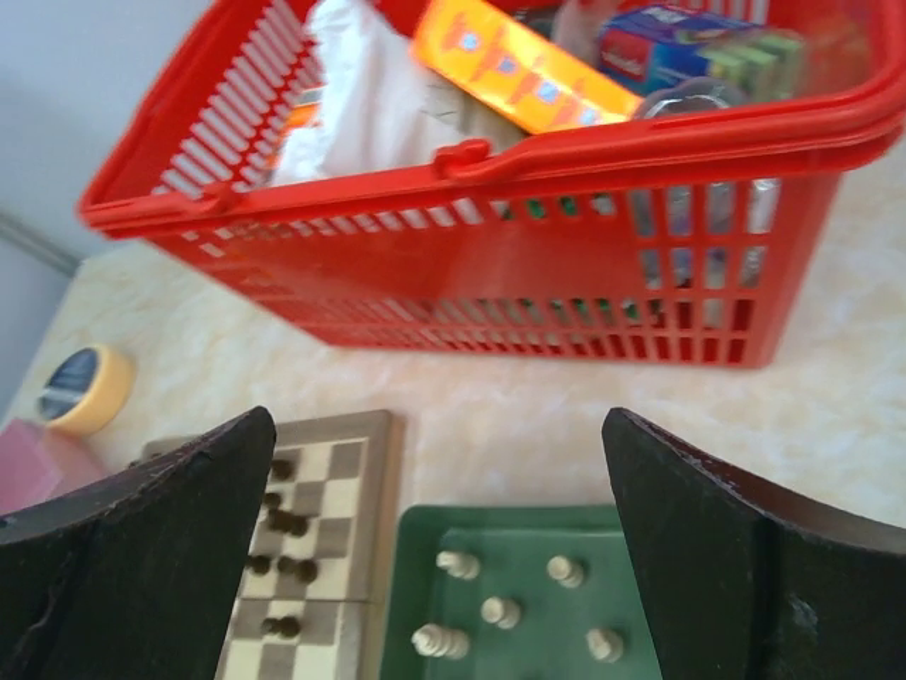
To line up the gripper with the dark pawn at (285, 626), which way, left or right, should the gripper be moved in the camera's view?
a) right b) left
b
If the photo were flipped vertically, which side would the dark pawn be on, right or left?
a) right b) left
b
